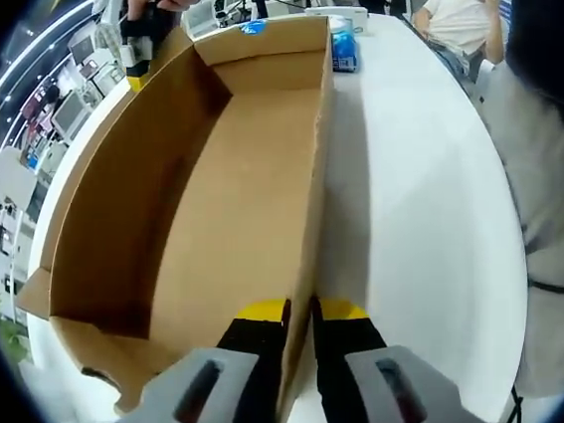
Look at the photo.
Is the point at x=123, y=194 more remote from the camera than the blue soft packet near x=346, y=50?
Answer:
no
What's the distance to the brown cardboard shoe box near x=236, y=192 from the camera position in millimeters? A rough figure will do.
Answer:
around 166 millimeters
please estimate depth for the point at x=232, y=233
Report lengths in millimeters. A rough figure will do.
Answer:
around 151 millimeters
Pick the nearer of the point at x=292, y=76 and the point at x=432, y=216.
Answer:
the point at x=432, y=216
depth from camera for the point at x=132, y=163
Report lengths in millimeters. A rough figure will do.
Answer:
around 138 millimeters
